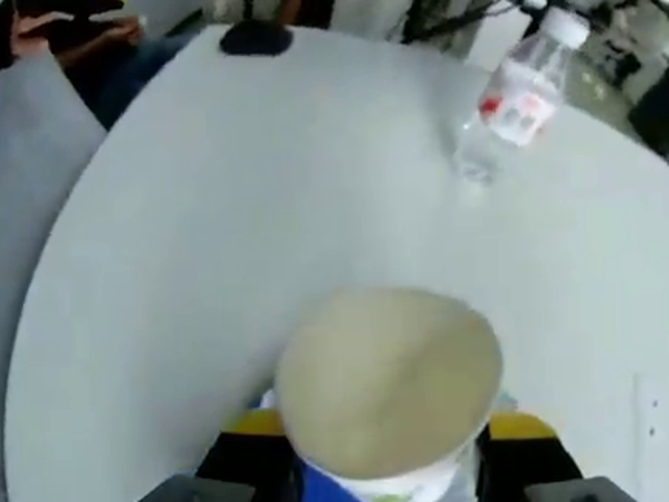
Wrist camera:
1. What's the straight distance from the spot at (x=435, y=197) over to the spot at (x=181, y=301)?
A. 218 mm B. 420 mm C. 113 mm D. 809 mm
A
2. Give me the range from the camera to the spot at (x=435, y=197).
A. 570 mm B. 269 mm C. 127 mm D. 60 mm
B
3. What's the depth to the spot at (x=158, y=398)?
A. 176 mm B. 499 mm C. 353 mm D. 249 mm
A
4. how far away is the spot at (x=336, y=132) from the spot at (x=321, y=123)
A. 38 mm B. 20 mm C. 72 mm D. 138 mm
B
5. If you stretched a string from the spot at (x=237, y=428) straight to the spot at (x=487, y=383), how long would it be?
A. 105 mm B. 74 mm
B
6. What's the z-distance of the spot at (x=237, y=428) from the camera?
A. 174 mm B. 87 mm C. 349 mm D. 43 mm
B
7. Compare the depth of the spot at (x=487, y=383) and the spot at (x=321, y=123); which is closer to the camera?
A. the spot at (x=487, y=383) B. the spot at (x=321, y=123)
A
